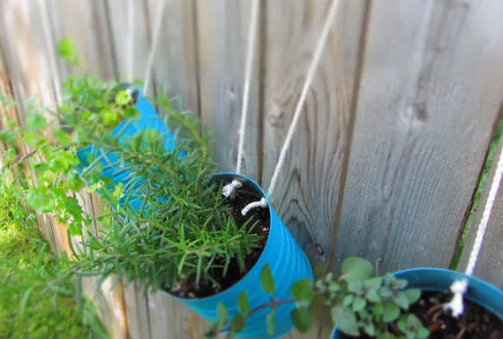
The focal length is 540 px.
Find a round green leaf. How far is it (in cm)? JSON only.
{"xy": [356, 269], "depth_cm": 32.8}
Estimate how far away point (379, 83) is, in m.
0.365
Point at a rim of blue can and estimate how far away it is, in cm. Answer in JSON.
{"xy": [254, 267], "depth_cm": 34.0}
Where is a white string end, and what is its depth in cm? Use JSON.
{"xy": [457, 297], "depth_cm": 30.4}
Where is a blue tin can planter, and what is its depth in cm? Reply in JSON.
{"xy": [125, 134], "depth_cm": 45.7}
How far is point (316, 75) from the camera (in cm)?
39.4
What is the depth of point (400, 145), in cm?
37.1
